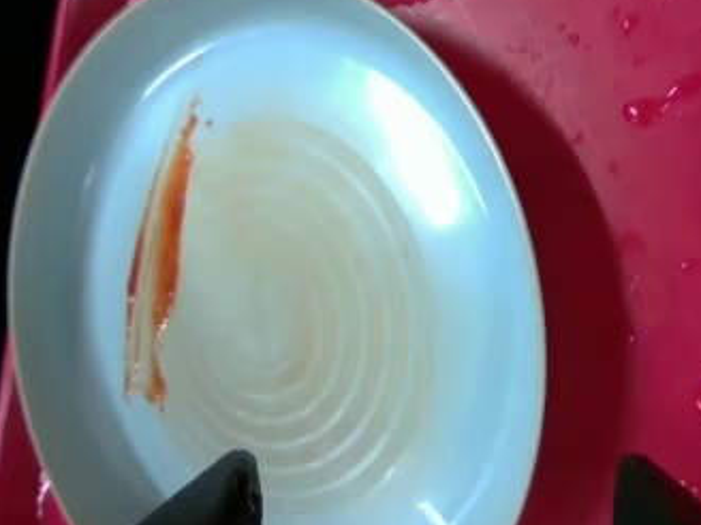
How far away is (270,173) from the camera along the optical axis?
0.648 feet

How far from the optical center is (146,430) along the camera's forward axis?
0.235 meters

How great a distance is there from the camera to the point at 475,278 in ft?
0.532

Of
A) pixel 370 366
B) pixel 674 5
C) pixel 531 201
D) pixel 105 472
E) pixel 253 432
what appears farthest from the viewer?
pixel 105 472

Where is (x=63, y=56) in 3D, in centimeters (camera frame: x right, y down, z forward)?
(-9.1, -6.6, 23.0)

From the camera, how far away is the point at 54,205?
0.236 m

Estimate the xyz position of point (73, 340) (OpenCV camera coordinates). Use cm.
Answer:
(-9.1, 2.6, 24.5)

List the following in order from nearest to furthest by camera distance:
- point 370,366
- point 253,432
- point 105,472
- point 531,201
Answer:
point 531,201
point 370,366
point 253,432
point 105,472

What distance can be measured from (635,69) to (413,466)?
10.9 cm

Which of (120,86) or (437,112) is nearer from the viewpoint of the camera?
(437,112)

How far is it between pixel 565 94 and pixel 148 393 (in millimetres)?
161

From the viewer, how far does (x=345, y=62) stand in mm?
175

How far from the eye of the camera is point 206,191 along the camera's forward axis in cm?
21.2

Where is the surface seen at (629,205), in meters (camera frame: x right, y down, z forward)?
(0.060, -0.012, 0.143)

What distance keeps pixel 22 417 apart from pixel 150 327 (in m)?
0.073

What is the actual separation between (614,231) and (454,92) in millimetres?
46

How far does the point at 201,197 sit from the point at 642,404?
0.137 metres

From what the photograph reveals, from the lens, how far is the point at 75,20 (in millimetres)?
229

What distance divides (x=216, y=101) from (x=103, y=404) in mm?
110

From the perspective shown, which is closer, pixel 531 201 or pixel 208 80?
pixel 531 201

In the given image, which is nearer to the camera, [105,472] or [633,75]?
[633,75]

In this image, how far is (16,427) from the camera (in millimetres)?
267

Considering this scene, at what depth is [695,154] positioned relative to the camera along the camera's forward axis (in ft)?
0.442
